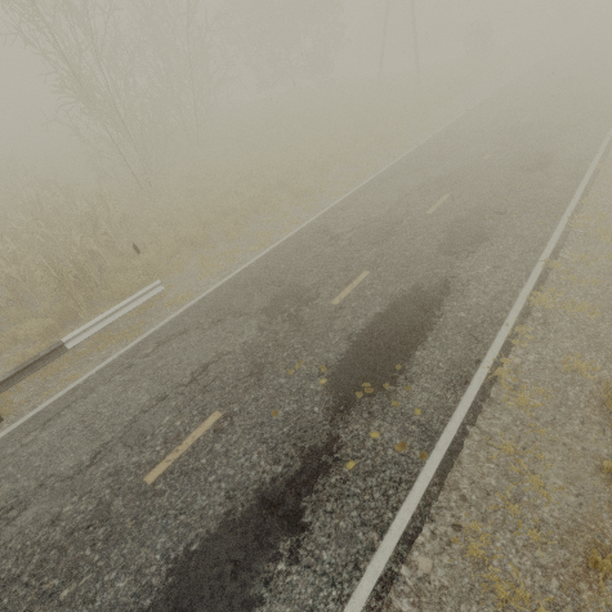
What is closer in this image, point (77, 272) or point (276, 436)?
point (276, 436)

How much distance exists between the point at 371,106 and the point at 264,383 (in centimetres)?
2365

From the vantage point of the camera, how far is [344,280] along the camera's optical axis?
1020 cm

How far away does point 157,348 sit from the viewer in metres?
9.49

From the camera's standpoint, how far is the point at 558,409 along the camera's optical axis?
20.7ft

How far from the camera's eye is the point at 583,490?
520 centimetres

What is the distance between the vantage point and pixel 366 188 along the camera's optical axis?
15248mm

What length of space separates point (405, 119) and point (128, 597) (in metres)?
23.8

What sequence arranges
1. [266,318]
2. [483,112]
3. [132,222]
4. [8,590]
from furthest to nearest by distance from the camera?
[483,112], [132,222], [266,318], [8,590]

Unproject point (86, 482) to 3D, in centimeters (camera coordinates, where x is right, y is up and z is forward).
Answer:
(-343, -281, 677)

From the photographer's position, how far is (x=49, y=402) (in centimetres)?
878

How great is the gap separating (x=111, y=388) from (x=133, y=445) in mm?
1885

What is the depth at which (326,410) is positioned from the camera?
274 inches

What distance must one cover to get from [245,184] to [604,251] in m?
13.3

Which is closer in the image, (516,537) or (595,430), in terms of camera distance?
(516,537)

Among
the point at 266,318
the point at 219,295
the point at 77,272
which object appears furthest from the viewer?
the point at 77,272

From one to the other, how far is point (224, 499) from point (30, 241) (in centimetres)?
1396

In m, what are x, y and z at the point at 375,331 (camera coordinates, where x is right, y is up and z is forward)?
(1.46, -0.54, 8.38)

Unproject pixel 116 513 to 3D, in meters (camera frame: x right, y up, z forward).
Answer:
(-2.73, -3.04, 6.17)

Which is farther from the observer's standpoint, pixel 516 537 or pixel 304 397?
pixel 304 397

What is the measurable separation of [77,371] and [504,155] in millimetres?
15600

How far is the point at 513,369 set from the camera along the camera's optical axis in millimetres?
7135

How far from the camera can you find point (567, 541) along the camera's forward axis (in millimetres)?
4753
